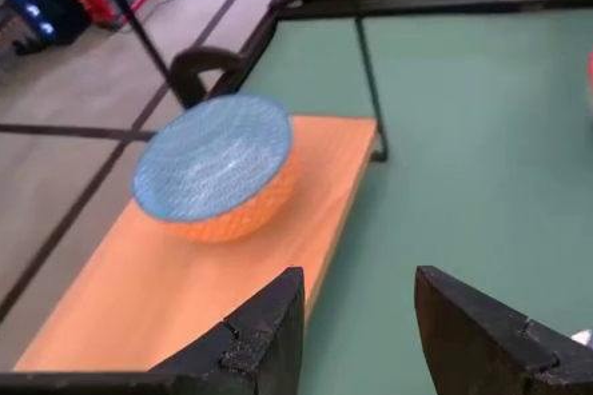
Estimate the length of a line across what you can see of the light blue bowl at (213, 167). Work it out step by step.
True size: about 12.3 cm
Edge pixels: (140, 206), (284, 111)
Apparent size = sqrt((284 - 140)^2 + (206 - 111)^2) = 173 px
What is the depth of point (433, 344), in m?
0.092
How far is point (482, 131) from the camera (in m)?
0.421
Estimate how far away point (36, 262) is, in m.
1.799
